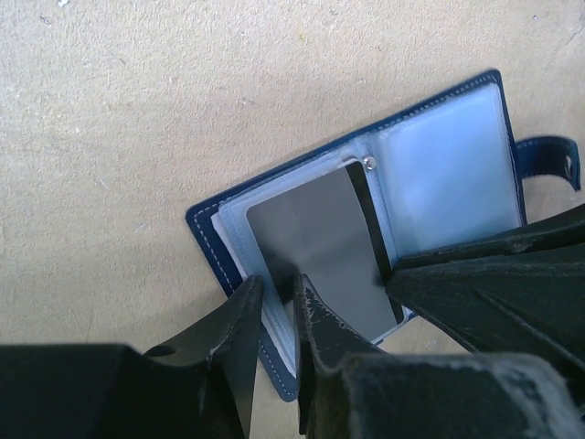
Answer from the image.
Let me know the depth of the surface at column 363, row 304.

6.7 in

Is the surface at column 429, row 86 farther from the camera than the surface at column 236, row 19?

yep

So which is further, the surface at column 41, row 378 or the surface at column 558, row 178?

the surface at column 558, row 178

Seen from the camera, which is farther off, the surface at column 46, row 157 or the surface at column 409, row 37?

the surface at column 409, row 37

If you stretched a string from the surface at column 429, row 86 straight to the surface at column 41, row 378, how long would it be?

6.8 in

